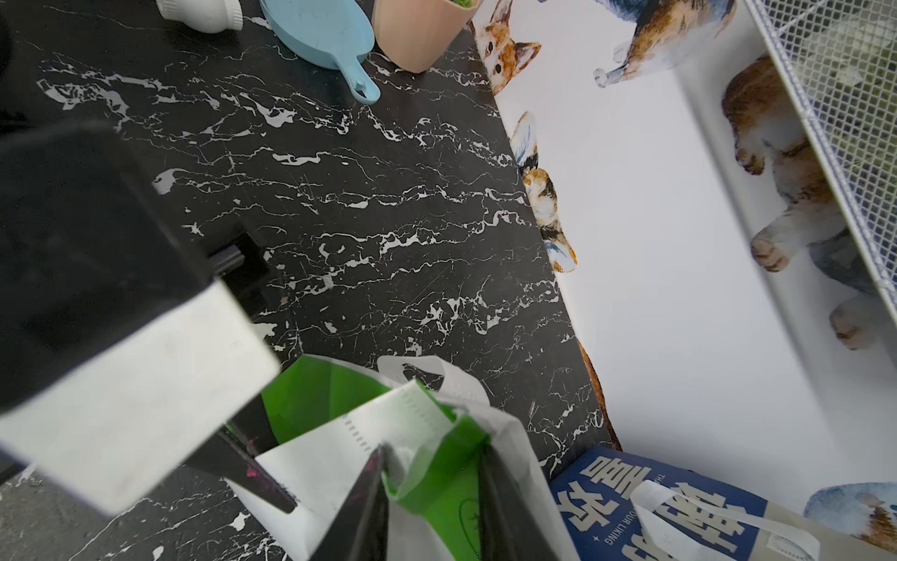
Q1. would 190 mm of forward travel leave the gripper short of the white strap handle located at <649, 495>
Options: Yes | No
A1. No

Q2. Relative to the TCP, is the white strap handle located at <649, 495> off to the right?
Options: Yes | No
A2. Yes

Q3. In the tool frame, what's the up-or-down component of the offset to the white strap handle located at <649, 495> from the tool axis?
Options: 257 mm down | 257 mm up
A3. 257 mm down

